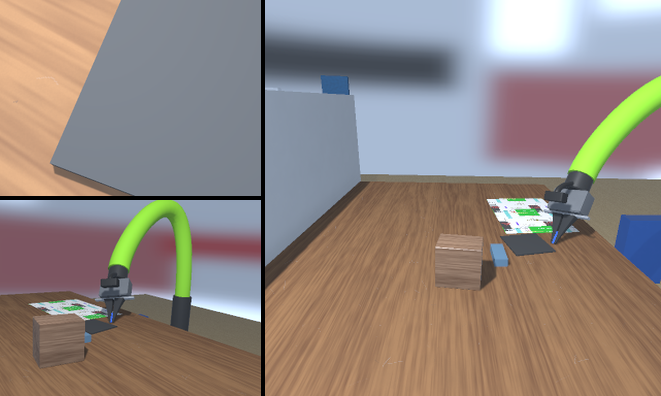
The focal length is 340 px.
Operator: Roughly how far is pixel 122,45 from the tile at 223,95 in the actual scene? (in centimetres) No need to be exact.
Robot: 4 cm
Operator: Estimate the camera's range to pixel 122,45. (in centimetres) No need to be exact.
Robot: 12 cm
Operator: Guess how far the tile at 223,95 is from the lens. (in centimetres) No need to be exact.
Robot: 11 cm
